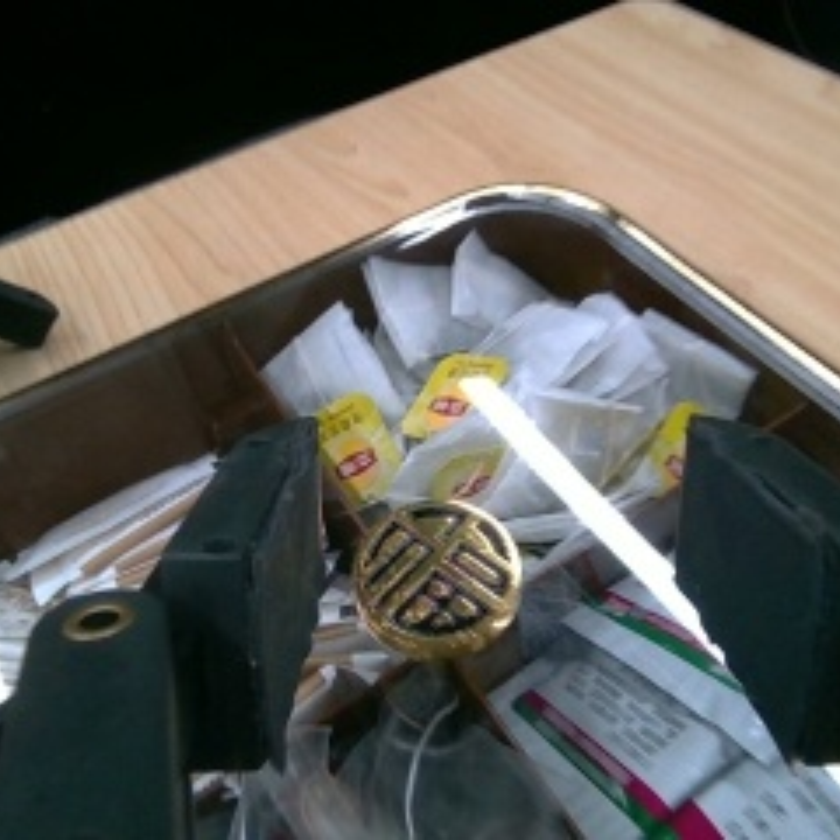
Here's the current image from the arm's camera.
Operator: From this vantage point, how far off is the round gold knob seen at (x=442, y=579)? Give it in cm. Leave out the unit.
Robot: 14.8
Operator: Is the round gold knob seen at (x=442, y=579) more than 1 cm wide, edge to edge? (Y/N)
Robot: Y
